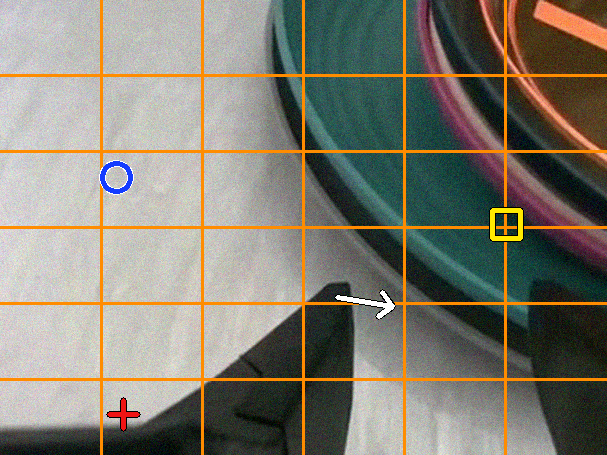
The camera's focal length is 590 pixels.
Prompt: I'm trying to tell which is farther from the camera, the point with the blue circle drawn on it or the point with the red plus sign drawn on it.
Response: The point with the blue circle drawn on it

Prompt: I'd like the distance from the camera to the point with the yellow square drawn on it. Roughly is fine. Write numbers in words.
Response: Eighteen centimetres

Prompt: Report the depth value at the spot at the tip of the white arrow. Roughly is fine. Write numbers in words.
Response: Eighteen centimetres

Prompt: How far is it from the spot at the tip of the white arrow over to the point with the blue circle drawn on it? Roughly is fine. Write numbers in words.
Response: Ten centimetres

